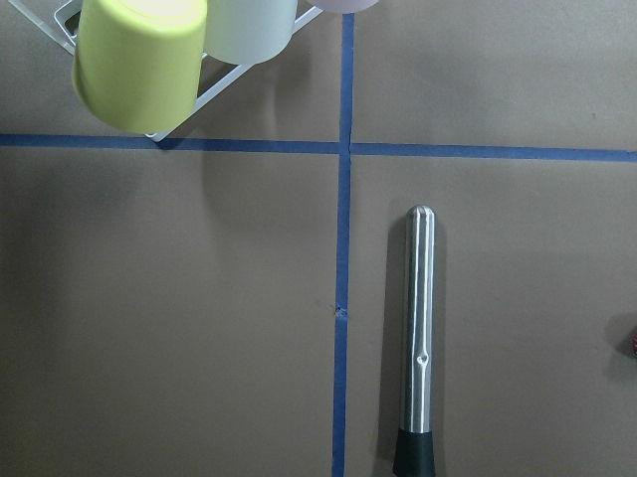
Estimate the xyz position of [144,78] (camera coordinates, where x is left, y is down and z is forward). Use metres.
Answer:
(0.094, -0.088, 0.250)

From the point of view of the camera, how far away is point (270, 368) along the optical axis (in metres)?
0.37

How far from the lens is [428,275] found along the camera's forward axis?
35.9cm

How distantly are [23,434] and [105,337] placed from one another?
0.328ft

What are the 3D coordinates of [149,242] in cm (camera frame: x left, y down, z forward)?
(13.6, 0.1, 37.2)

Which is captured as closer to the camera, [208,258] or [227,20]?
[227,20]

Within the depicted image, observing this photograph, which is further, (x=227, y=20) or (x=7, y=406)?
(x=7, y=406)

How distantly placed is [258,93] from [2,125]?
210 mm

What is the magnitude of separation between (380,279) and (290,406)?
0.408 feet

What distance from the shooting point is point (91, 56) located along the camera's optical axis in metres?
0.25

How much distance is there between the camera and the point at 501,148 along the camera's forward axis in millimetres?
380

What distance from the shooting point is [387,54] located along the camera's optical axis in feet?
1.25

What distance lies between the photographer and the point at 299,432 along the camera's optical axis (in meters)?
0.37

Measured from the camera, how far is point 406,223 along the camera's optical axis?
371 millimetres

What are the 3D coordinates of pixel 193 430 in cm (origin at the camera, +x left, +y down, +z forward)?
(9.9, 15.0, 36.6)

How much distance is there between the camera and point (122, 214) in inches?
14.69

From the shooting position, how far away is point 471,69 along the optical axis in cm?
38.2

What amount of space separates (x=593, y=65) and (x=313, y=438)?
0.38 meters

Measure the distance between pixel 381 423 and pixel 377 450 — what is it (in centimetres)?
2.1

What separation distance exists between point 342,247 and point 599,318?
216mm
